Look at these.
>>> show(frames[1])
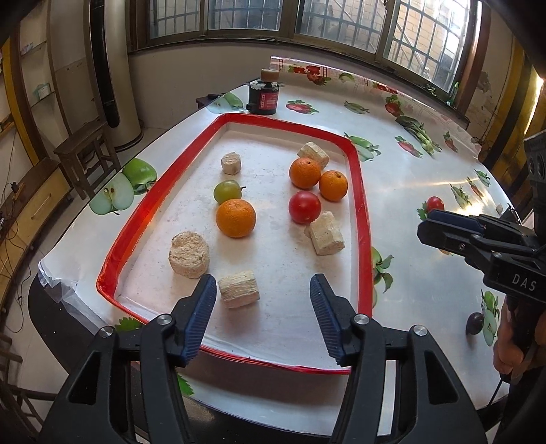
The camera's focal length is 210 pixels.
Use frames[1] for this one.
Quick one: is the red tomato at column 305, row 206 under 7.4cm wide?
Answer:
yes
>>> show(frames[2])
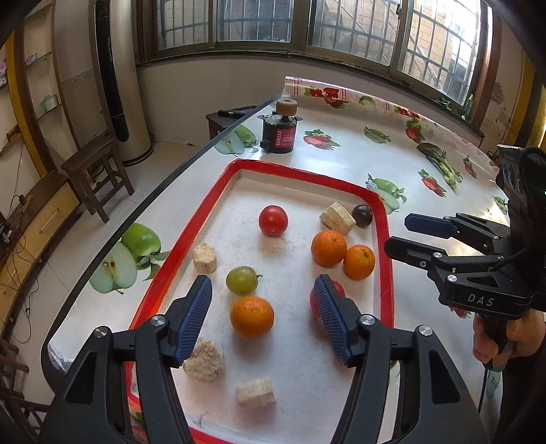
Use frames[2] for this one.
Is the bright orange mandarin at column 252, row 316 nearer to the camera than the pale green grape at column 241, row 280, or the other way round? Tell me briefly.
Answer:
Going with the bright orange mandarin.
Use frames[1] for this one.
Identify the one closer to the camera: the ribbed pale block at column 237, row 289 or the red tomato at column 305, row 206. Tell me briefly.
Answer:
It's the ribbed pale block.
